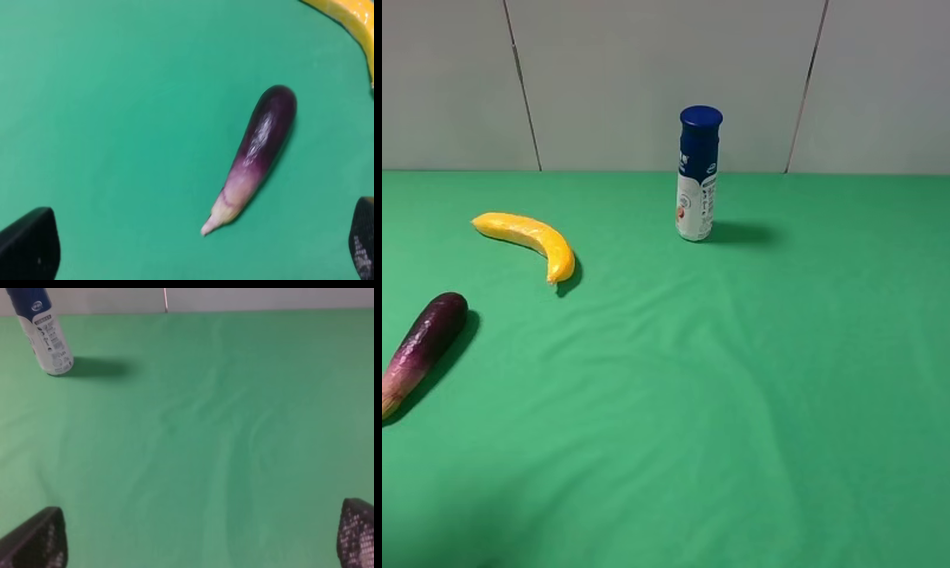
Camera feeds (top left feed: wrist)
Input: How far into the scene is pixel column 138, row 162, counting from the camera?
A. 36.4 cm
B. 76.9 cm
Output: A. 36.4 cm
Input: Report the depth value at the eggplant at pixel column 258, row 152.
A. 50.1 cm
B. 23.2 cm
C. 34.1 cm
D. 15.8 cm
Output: C. 34.1 cm
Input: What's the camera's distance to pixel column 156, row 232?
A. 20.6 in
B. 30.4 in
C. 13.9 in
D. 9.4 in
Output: C. 13.9 in
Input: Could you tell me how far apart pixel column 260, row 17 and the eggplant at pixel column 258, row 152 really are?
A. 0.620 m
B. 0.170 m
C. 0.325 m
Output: B. 0.170 m
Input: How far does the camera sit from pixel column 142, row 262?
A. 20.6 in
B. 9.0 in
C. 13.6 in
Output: C. 13.6 in
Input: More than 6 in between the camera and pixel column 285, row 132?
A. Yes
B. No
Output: A. Yes
